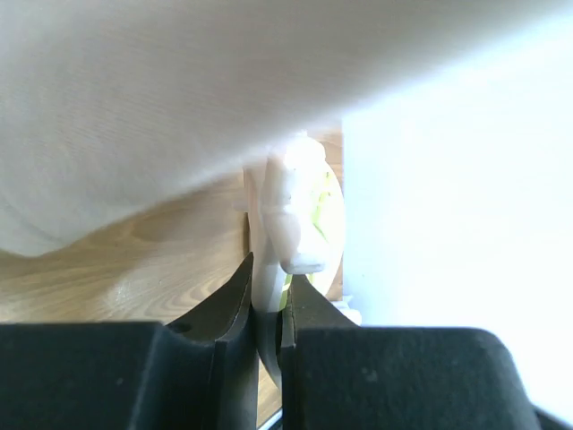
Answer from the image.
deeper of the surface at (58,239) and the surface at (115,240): the surface at (115,240)
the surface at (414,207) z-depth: 22.1 inches
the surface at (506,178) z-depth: 19.1 inches
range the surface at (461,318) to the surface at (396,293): 4.2 inches
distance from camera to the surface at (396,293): 23.7 inches
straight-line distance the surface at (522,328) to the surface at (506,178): 8.6 inches
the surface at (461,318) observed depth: 21.6 inches
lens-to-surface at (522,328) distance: 19.8 inches
